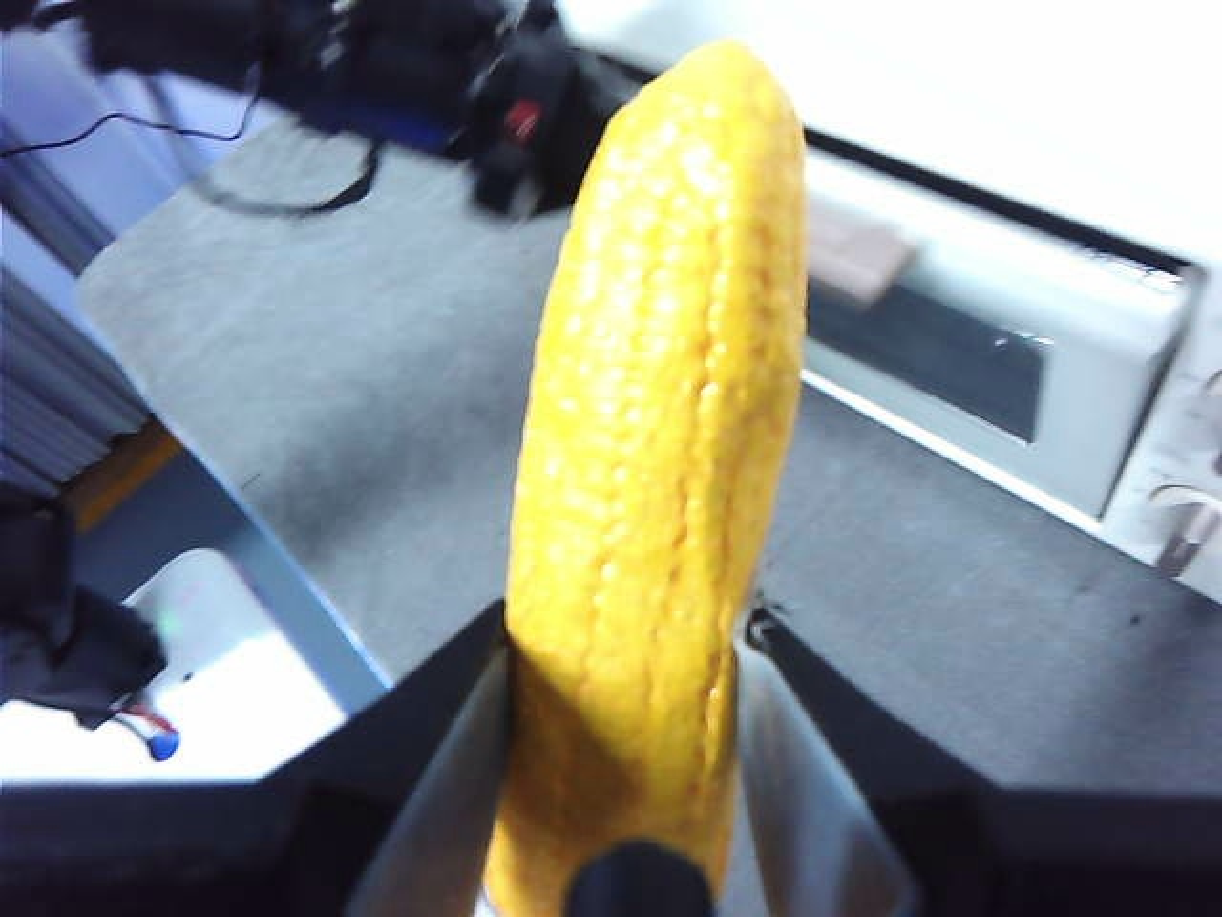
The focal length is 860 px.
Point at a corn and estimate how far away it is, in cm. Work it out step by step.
Position in the image: (663, 386)
Edges: (520, 464), (772, 502)
Apparent size = sqrt((772 - 520)^2 + (502 - 464)^2) = 255 px
Real size: about 3.1 cm
Depth = focal length * real size / apparent size = 860 * 3.1 / 255 = 10.5 cm
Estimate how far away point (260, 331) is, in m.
0.623
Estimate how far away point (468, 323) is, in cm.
58.0
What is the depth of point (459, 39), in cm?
34.1
